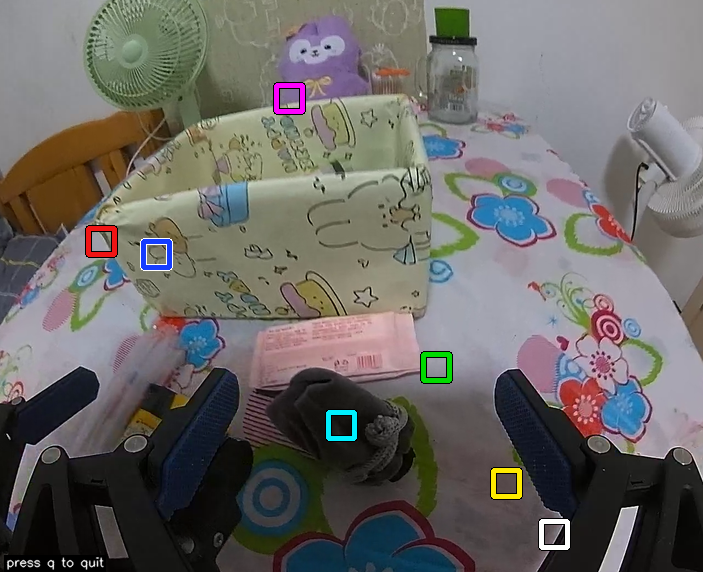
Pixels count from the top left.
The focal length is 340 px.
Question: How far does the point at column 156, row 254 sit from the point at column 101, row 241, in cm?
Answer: ~26.2 centimeters

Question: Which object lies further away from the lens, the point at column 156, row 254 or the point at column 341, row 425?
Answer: The point at column 156, row 254

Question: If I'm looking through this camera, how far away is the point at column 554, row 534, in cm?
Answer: ~10.1 centimeters

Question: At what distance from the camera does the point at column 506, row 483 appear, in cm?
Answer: ~12.6 centimeters

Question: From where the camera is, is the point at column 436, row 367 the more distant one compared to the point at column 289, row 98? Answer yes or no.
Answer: No

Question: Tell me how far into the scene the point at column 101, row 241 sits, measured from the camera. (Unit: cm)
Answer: ~33.9 centimeters

